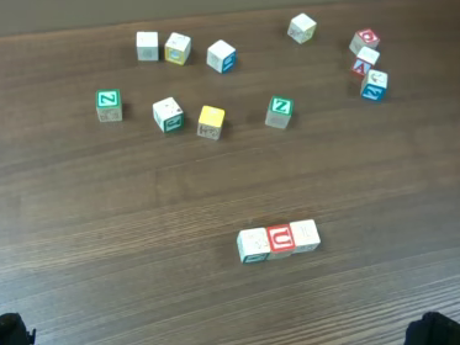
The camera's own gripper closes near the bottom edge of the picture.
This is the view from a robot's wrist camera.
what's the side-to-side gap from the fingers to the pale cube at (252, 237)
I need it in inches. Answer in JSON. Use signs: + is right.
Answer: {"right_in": 1.3}
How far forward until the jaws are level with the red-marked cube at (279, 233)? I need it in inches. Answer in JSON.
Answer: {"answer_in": 12.7}
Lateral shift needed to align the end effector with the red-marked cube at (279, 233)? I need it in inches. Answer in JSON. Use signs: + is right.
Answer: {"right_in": 2.5}
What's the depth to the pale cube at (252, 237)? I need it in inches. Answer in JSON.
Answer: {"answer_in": 18.0}
